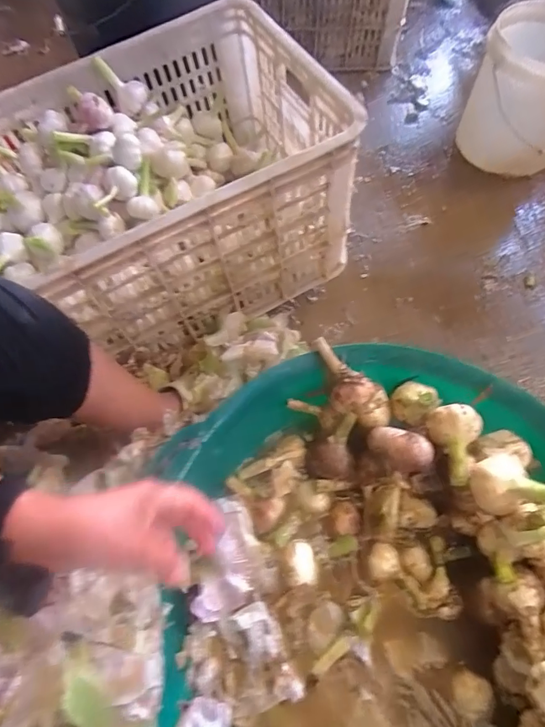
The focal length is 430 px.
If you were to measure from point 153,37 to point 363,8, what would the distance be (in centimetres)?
62.7

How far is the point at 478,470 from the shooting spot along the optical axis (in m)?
0.482

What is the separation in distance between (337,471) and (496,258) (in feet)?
1.816

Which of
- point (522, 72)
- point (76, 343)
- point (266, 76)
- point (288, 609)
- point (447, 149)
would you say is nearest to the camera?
point (76, 343)

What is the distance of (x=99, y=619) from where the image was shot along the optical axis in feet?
1.218

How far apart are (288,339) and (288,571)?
0.322m

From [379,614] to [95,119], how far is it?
762mm

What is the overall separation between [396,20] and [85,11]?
2.277 feet

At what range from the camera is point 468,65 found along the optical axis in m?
1.110

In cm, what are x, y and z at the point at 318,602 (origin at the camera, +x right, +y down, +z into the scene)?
(5.5, 28.2, 52.5)

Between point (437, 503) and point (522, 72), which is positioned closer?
point (437, 503)

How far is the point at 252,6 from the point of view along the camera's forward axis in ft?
2.025

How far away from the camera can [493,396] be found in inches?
21.16

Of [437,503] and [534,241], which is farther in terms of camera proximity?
[534,241]

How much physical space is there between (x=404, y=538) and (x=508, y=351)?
392 millimetres

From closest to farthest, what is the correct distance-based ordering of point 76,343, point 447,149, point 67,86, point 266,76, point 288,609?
point 76,343
point 288,609
point 67,86
point 266,76
point 447,149

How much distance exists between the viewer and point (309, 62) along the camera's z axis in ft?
1.728

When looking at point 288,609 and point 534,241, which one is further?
point 534,241

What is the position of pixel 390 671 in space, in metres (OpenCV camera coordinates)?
(0.131, 0.341, 0.497)

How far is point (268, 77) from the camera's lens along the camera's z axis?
66.3 cm

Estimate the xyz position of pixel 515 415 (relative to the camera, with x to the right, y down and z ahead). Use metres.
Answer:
(0.294, 0.061, 0.531)

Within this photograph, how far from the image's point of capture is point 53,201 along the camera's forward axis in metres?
0.649

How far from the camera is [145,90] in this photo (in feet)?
2.131
